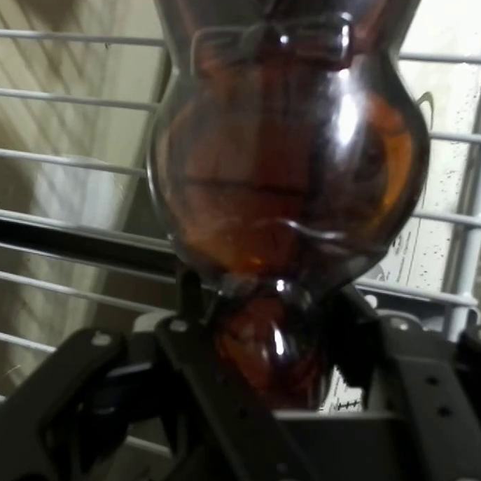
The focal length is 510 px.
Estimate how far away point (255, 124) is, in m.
0.132
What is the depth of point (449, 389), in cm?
9.4
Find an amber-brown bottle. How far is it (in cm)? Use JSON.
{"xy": [290, 151], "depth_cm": 13.0}
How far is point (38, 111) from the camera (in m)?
0.472
